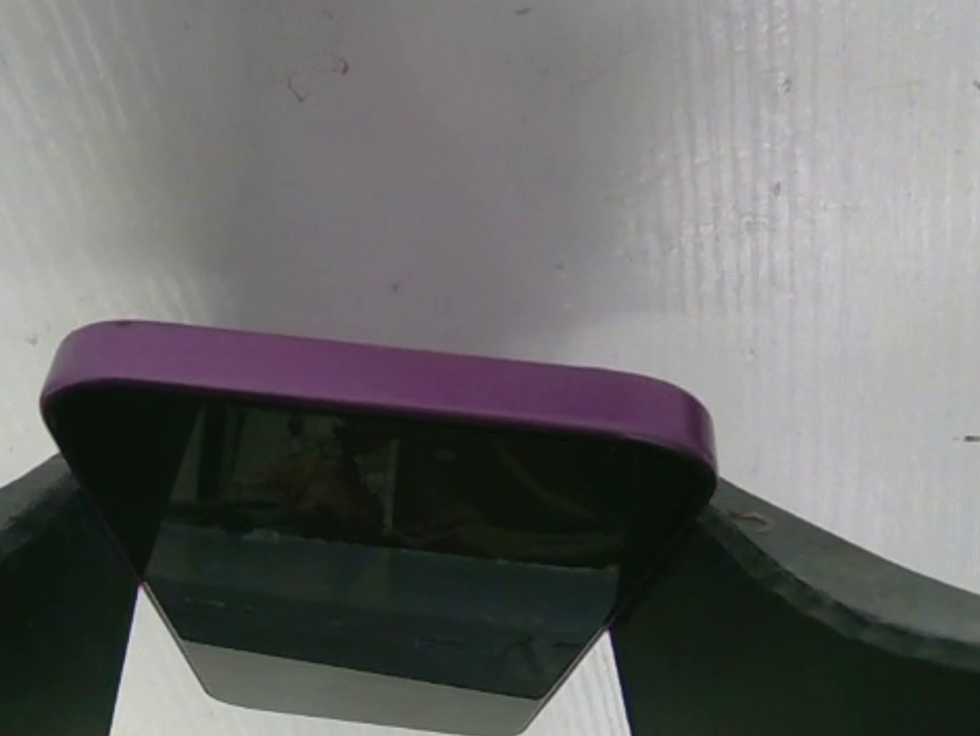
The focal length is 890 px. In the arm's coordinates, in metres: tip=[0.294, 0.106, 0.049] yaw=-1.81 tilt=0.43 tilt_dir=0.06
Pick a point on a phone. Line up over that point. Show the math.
Phone: pixel (378, 499)
Going straight down, the gripper lands at: (361, 410)
Offset right in the image ≈ 0.008 m
Offset up in the image ≈ 0.017 m (measured in the arm's xy plane; from this camera angle, the point appears below the landing spot)
Image right, in the arm's axes = (cos(yaw), sin(yaw)) = (cos(-1.81), sin(-1.81)) = (-0.237, -0.972)
Image up, in the arm's axes = (-sin(yaw), cos(yaw)) = (0.972, -0.237)
Move = offset right × image right + offset up × image up = 0.008 × (-0.237, -0.972) + 0.017 × (0.972, -0.237) = (0.015, -0.012) m
Target = tip + move = (0.294, 0.106) + (0.015, -0.012) = (0.309, 0.094) m
Length of the move = √(0.015² + (-0.012)²) = 0.019 m
Already lined up (within 0.02 m)? 0.019 < 0.02, so yes
